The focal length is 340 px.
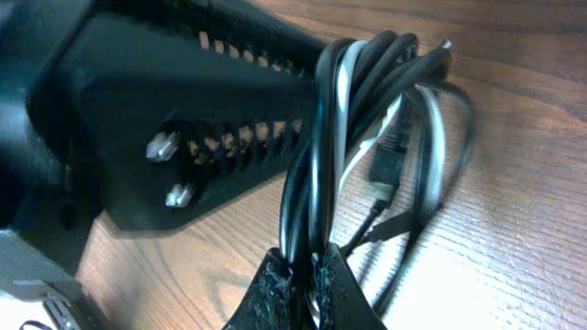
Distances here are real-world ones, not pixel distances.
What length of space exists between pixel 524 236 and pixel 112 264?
49.0 centimetres

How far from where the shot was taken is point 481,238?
207mm

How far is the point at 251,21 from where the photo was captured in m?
0.097

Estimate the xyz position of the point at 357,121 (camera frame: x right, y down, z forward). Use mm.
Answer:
(19, -13, 100)

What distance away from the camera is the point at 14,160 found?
6.2 cm

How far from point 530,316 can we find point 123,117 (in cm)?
22.8

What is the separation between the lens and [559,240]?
0.184 metres

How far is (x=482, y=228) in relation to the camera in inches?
8.15

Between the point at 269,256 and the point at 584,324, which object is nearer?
the point at 269,256

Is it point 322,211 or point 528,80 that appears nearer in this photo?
point 322,211

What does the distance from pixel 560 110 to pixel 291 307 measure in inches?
7.73

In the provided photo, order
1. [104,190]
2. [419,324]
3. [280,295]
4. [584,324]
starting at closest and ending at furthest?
[280,295] < [104,190] < [584,324] < [419,324]

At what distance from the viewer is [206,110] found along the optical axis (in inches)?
3.18

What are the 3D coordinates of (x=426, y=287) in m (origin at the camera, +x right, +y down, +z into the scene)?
(0.088, 0.081, 0.225)

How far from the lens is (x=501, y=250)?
0.200 meters

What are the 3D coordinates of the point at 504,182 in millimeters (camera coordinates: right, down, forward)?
(126, 10, 201)

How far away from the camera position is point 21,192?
69 mm

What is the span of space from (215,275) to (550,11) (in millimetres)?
343

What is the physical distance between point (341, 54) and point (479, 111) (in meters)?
0.153

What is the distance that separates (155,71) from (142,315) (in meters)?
0.446

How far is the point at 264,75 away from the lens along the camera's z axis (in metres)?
0.085

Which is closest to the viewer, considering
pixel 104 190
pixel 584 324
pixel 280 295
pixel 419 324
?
pixel 280 295

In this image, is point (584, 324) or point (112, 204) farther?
point (584, 324)
